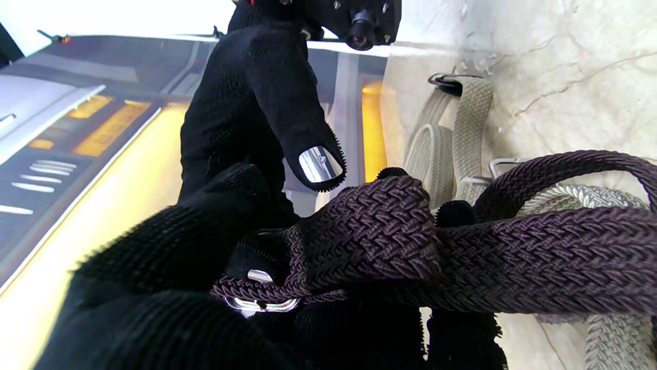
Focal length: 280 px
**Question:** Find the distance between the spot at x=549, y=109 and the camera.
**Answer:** It's 8.2 in away.

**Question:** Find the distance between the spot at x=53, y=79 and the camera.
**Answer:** It's 30.9 in away.

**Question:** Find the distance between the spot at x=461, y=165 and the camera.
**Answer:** It's 11.2 in away.

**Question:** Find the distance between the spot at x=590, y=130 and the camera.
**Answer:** It's 6.9 in away.

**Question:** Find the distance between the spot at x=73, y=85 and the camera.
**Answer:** It's 30.8 in away.

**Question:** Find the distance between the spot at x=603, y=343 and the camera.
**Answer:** It's 5.1 in away.

